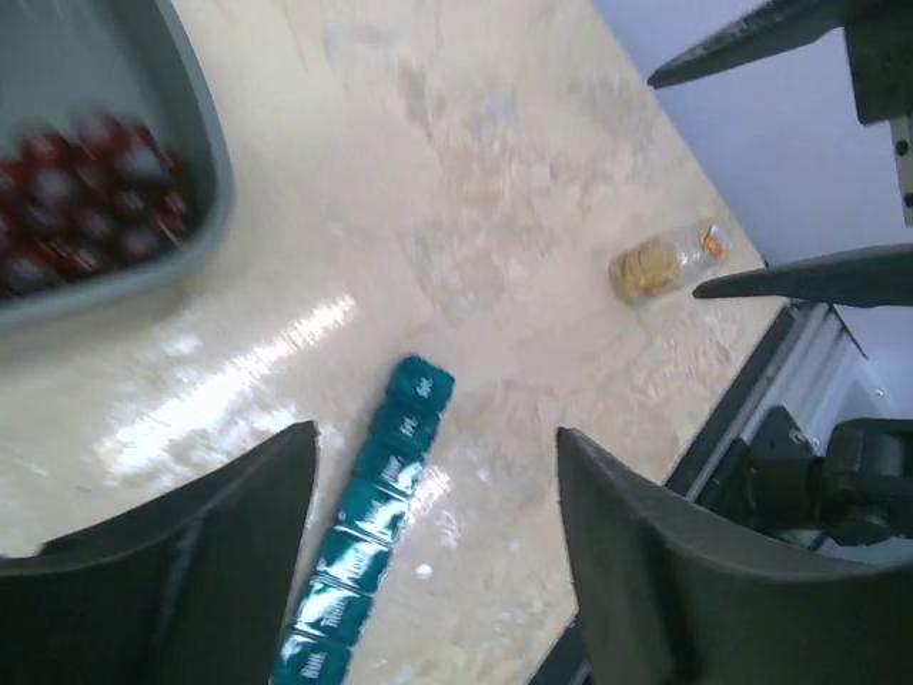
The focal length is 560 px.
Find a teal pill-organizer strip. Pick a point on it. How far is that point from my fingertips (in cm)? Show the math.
Where the fingertips would meet: at (434, 439), depth ≈ 14.8 cm
Teal pill-organizer strip: at (331, 612), depth ≈ 30.3 cm
Ahead = object depth − fingertip depth = 30.3 − 14.8 = 15.5 cm
Right of the fingertips ≈ -6.5 cm
Down from the fingertips ≈ 12.1 cm
Total distance = √(ahead² + right² + down²) = √(15.5² + (-6.5)² + 12.1²) = 20.7 cm
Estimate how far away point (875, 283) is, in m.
0.178
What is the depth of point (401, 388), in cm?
35.6
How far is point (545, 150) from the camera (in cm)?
51.0
